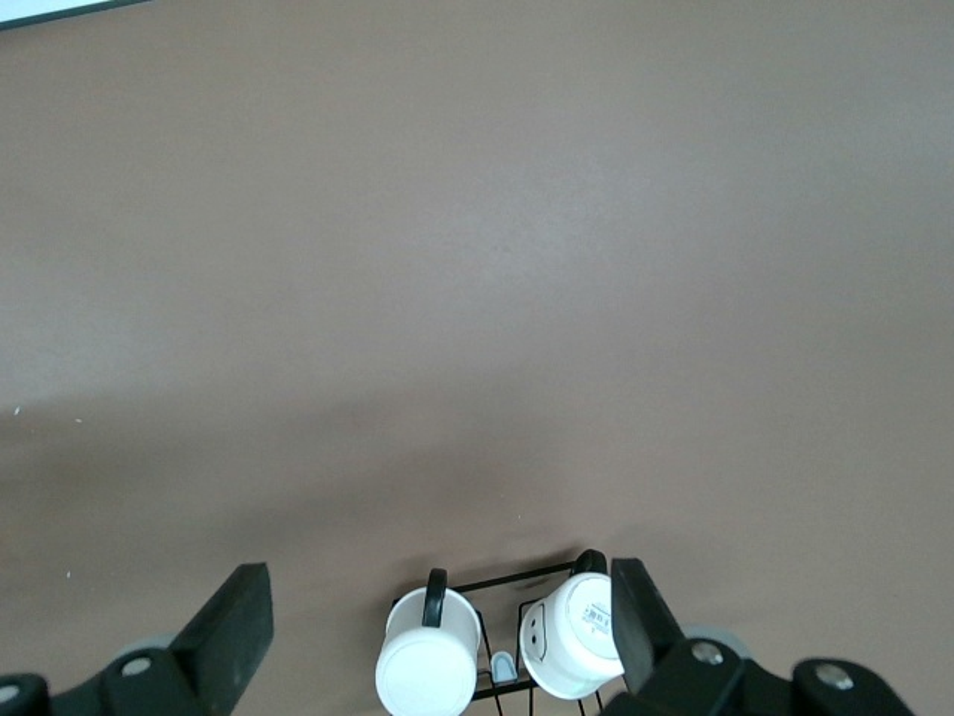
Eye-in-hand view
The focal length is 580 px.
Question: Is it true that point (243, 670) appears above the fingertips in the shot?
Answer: no

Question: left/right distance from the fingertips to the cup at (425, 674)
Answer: left 34 mm

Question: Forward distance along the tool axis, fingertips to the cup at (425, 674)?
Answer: 300 mm

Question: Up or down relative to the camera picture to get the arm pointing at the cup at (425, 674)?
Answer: down

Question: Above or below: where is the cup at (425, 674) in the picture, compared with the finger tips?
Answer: below

